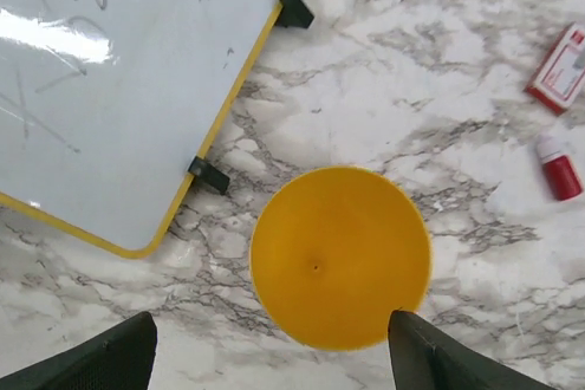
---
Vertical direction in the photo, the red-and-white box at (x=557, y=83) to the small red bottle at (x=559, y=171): down.
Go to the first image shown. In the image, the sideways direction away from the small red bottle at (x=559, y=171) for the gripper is left.
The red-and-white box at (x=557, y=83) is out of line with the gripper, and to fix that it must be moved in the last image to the left.
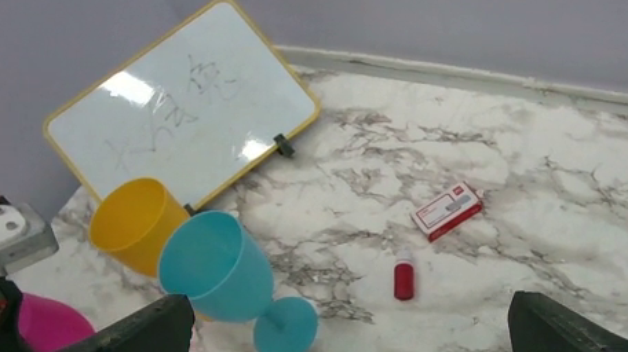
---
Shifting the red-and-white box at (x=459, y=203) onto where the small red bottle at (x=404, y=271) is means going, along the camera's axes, 6.0 cm to the left, 7.2 cm down and 2.7 cm back.
